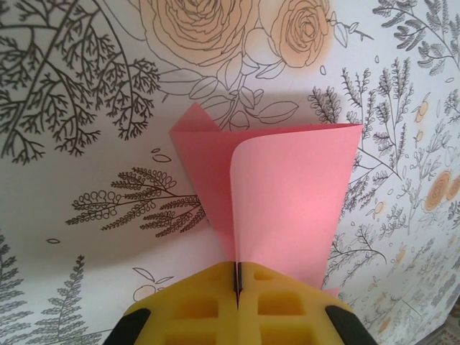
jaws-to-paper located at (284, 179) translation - Right 19 mm, up 21 mm and forward 30 mm.
